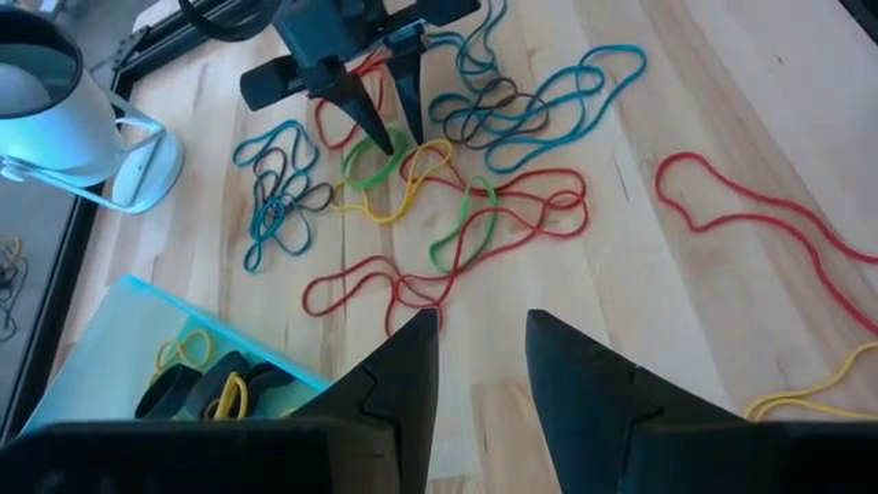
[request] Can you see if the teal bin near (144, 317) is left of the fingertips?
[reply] yes
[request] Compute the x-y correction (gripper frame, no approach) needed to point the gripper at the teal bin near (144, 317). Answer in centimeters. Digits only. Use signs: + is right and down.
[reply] (-26.3, 12.5)
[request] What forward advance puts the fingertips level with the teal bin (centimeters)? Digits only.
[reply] 23.3
